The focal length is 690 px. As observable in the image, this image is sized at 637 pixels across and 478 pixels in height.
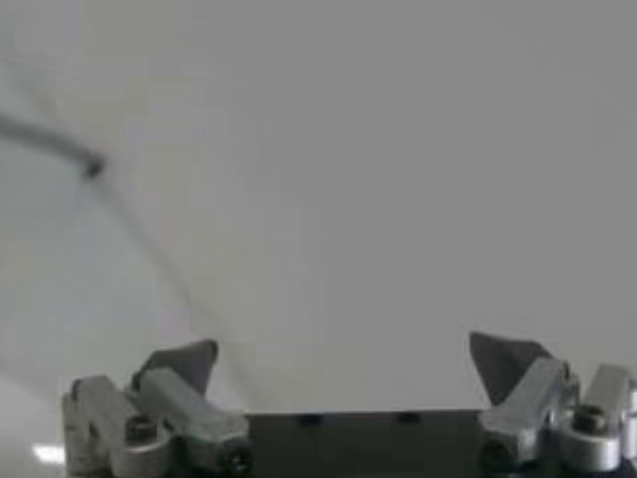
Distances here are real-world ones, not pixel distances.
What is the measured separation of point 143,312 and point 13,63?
250 mm

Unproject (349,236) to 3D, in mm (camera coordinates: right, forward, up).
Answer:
(22, 486, 2)

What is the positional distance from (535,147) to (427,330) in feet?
0.474

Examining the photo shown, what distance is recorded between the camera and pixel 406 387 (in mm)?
492

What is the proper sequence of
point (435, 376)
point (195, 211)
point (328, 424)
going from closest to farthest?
point (328, 424) → point (435, 376) → point (195, 211)

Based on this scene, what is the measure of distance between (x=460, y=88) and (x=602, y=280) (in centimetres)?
15.0

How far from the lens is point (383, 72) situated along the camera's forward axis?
17.90 inches

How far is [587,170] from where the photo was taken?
0.418m

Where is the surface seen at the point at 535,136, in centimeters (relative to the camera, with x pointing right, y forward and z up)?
(13.6, 42.6, 6.4)

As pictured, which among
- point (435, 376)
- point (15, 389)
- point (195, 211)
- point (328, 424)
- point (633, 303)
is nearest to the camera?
point (328, 424)

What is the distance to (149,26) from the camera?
51.8cm

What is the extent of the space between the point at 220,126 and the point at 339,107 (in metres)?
0.096

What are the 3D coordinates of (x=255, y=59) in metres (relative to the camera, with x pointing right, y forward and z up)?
(-0.045, 0.489, 0.129)

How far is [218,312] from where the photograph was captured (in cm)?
54.0

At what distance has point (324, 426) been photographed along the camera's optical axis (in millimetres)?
171

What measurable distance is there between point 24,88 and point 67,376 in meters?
0.279

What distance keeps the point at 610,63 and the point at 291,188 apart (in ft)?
0.744

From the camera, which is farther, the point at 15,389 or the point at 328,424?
the point at 15,389

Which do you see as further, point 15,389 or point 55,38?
point 55,38

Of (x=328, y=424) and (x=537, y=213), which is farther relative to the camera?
(x=537, y=213)

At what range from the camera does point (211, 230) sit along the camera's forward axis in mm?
530

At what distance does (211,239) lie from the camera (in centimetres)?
53.1

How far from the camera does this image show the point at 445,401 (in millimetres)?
483
